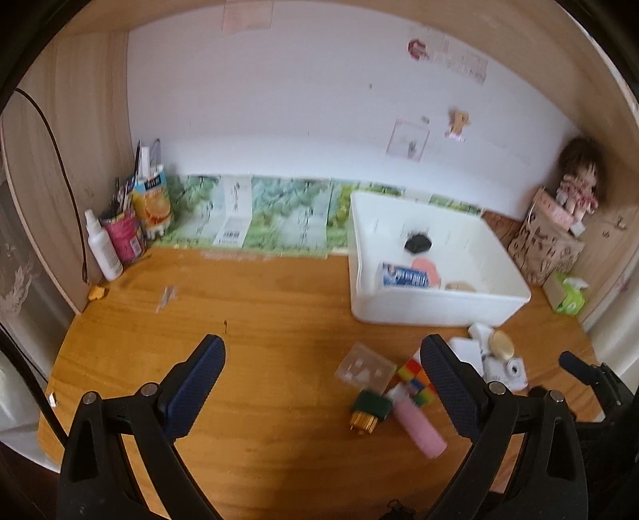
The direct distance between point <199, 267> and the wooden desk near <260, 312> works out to 13.9 cm.
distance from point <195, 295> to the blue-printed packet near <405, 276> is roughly 31.7 cm
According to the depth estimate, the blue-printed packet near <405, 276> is 36.0 cm from the camera.
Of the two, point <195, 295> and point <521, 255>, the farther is point <521, 255>.
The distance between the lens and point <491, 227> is 50.0 cm.
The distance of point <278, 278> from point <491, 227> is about 52.0 cm.
